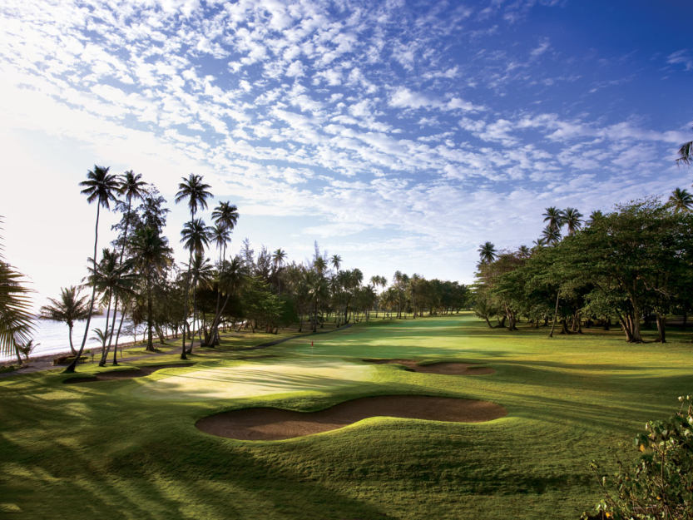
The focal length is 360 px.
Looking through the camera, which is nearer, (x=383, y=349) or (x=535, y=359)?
(x=535, y=359)

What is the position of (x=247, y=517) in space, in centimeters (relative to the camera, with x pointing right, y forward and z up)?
(-181, 650, -468)

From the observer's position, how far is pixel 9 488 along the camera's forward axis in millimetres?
7834

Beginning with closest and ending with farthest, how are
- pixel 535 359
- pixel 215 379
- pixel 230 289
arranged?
1. pixel 215 379
2. pixel 535 359
3. pixel 230 289

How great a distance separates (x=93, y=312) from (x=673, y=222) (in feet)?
203

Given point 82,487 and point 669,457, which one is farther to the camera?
point 82,487

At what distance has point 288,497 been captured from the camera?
7.20m

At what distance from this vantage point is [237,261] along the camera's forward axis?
47802 mm

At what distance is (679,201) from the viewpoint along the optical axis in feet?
183

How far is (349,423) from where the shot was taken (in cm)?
1203

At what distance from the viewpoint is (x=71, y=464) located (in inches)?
351

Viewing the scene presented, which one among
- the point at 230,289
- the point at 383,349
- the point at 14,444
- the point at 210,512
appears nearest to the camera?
the point at 210,512

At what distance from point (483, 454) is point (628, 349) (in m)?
31.6

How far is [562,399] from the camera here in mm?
14328

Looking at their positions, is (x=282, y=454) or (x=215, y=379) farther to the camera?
(x=215, y=379)

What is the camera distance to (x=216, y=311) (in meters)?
52.2

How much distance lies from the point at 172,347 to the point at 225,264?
15123 millimetres

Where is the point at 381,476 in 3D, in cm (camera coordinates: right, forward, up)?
(77, 806, -485)

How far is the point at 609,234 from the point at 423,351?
75.0 ft

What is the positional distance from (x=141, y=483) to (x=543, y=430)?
34.4 feet

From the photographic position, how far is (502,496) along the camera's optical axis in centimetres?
731

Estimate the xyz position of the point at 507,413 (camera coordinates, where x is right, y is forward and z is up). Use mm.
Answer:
(5577, 12591, -5348)

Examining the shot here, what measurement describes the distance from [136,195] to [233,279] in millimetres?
15187
